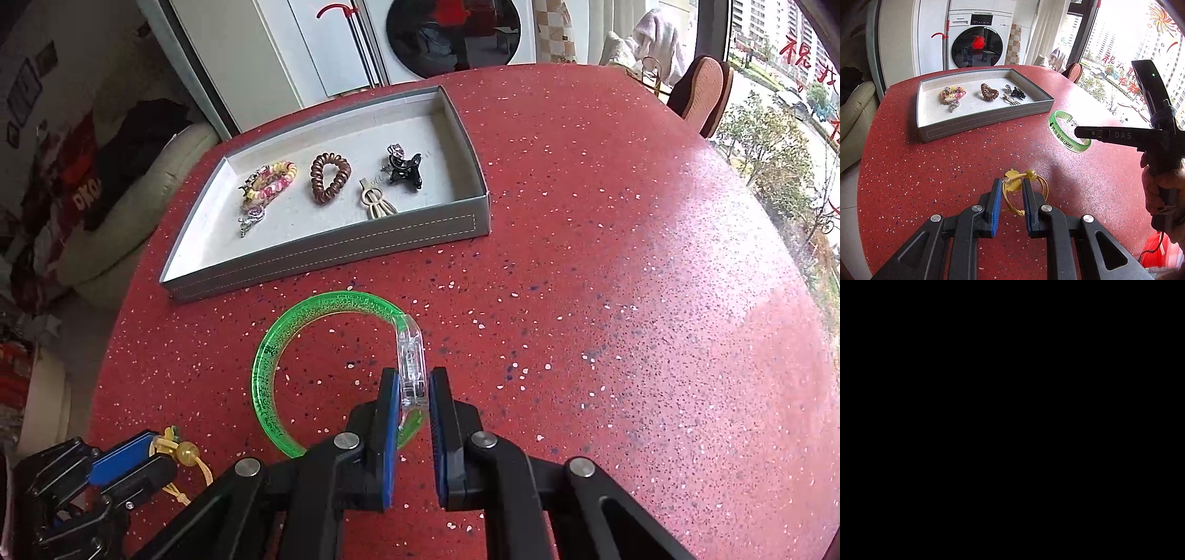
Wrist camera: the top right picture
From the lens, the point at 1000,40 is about 1065 millimeters away.
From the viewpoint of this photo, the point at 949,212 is 140 millimeters away.
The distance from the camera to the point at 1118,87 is 828 millimeters.
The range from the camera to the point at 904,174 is 157 millimeters.
